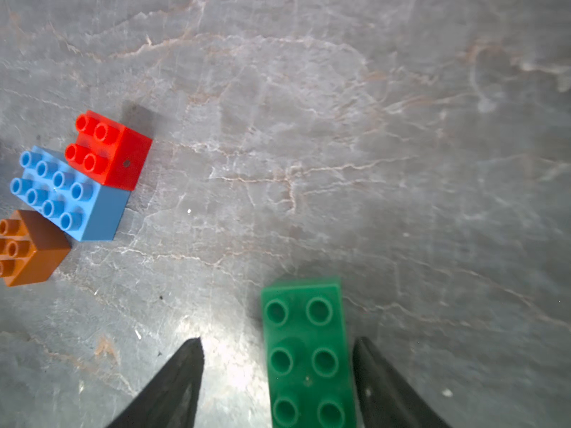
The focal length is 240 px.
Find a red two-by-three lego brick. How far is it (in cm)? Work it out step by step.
Pixel: (108, 152)
Opposite edges: (93, 179), (119, 124)
Apparent span = sqrt((119 - 93)^2 + (179 - 124)^2) = 61 px
Actual span: about 3.1 cm
Distance = focal length * actual span / apparent span = 240 * 3.1 / 61 = 12.2 cm
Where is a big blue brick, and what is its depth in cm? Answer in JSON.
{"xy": [84, 205], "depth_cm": 13.1}
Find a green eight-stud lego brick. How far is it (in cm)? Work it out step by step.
Pixel: (303, 320)
Opposite edges: (266, 359), (347, 352)
Apparent span = sqrt((347 - 266)^2 + (359 - 352)^2) = 81 px
Actual span: about 2.8 cm
Distance = focal length * actual span / apparent span = 240 * 2.8 / 81 = 8.3 cm
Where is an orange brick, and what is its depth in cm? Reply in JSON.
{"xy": [30, 248], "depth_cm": 14.1}
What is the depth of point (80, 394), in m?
0.145
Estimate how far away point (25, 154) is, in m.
0.143
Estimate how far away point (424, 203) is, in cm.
10.0
